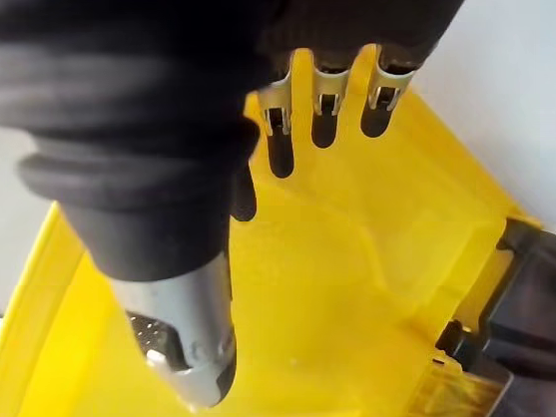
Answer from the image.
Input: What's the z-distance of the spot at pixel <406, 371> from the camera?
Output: The camera is 263 millimetres from the spot at pixel <406, 371>.
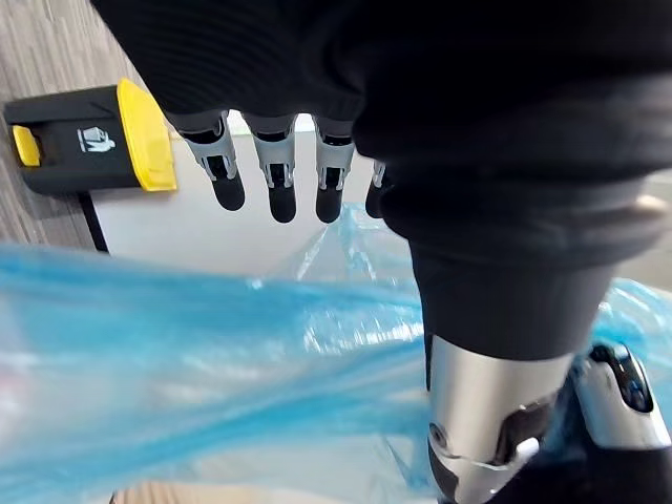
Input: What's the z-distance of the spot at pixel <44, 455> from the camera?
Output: The camera is 159 millimetres from the spot at pixel <44, 455>.
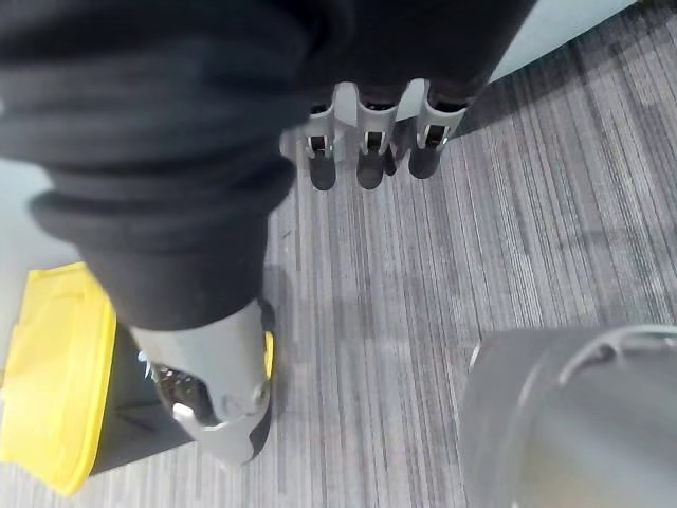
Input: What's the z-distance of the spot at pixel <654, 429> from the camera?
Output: The camera is 114 millimetres from the spot at pixel <654, 429>.
